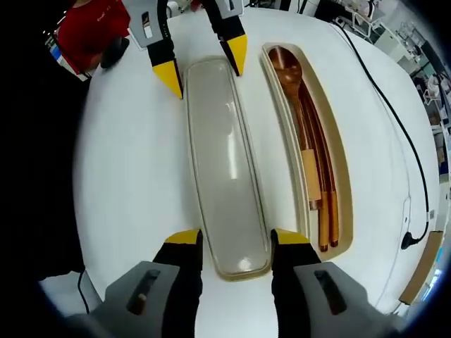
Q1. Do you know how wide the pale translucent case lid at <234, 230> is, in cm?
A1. 5.2 centimetres

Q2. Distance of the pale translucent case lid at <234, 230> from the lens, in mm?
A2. 117 millimetres

